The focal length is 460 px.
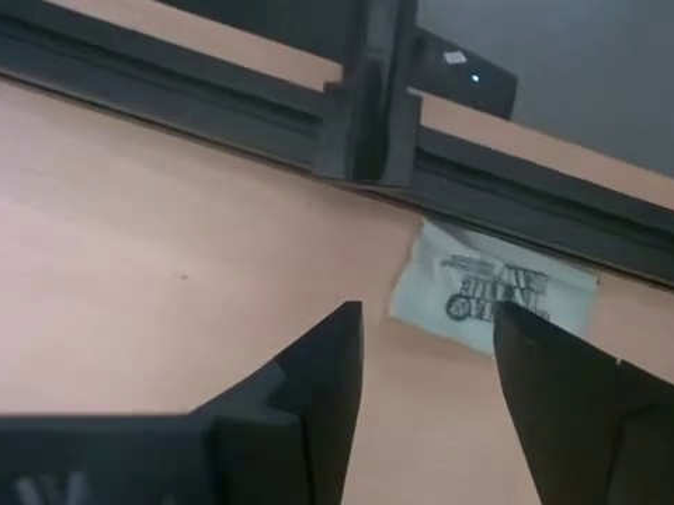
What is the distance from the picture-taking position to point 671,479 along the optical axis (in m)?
0.047

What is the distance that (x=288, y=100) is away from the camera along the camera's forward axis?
0.408 ft

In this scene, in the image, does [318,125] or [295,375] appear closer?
[295,375]

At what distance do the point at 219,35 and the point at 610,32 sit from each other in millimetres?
139

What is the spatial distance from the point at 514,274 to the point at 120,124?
0.127 meters

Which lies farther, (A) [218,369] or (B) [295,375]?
(A) [218,369]

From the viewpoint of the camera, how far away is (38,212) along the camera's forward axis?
5.41 inches

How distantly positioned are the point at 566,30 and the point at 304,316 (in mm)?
138

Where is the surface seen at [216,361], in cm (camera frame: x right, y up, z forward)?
(-3.5, -3.2, 13.8)

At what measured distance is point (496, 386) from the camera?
0.140m

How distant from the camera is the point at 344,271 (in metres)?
0.140

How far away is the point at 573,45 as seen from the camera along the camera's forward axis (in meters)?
0.158

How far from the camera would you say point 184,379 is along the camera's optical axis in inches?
5.41

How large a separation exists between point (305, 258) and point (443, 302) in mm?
44

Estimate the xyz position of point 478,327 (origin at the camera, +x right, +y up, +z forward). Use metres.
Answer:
(0.044, -0.023, 0.139)

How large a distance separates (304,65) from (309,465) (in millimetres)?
108

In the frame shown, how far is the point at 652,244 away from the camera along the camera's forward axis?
0.130 m

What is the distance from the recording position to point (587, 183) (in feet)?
0.412

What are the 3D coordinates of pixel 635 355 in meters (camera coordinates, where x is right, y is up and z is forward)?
(0.098, -0.034, 0.141)

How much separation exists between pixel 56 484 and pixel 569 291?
0.466 ft
